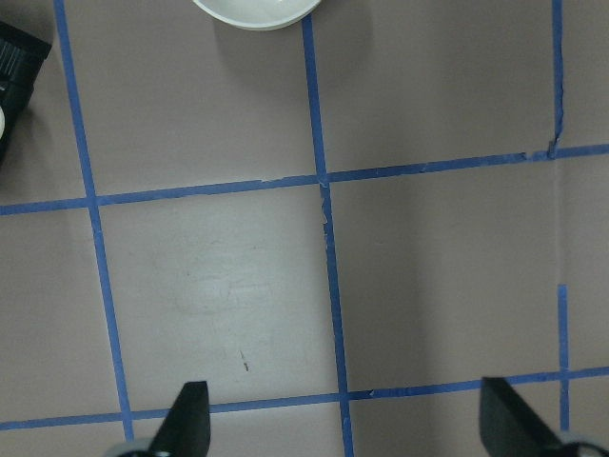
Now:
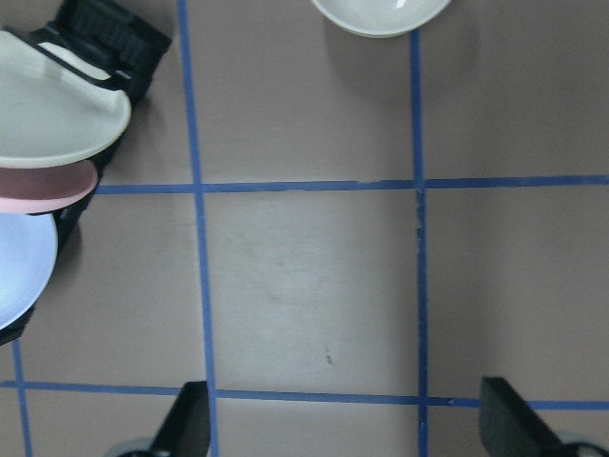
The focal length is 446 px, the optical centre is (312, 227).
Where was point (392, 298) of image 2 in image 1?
[306, 298]
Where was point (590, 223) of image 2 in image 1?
[489, 205]
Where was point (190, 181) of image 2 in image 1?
[83, 194]
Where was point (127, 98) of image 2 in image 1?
[0, 110]
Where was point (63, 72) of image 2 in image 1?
out of view
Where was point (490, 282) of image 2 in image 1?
[401, 272]
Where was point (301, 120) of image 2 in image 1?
[194, 122]
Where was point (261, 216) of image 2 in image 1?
[162, 225]
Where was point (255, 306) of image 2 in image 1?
[165, 319]
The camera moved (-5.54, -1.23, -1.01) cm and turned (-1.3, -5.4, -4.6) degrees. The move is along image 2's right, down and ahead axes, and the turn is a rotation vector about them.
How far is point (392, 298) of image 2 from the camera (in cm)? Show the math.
Match in image 1: (306, 298)
Lens distortion: small
With the camera's turn undone = (306, 298) rotated by (1.3, 5.4, 4.6) degrees = (343, 289)
Parallax in x = 343 - 392 = -49 px
Pixels from centre = 343 - 312 = 31 px
Depth = (focal length * move right - pixels from centre * move ahead) / parallax = (446 * (-5.54) - 31 * (-1.01)) / (-49) = (-2470.84 - (-31.31)) / (-49) = -2439.53 / (-49) = 49.8 cm
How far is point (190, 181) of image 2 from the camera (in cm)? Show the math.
Match in image 1: (83, 194)
Lens distortion: small
With the camera's turn undone = (83, 194) rotated by (1.3, 5.4, 4.6) degrees = (137, 169)
Parallax in x = 137 - 190 = -53 px
Pixels from centre = 137 - 312 = -175 px
Depth = (focal length * move right - pixels from centre * move ahead) / parallax = (446 * (-5.54) - (-175) * (-1.01)) / (-53) = (-2470.84 - 176.75) / (-53) = -2647.59 / (-53) = 50.0 cm
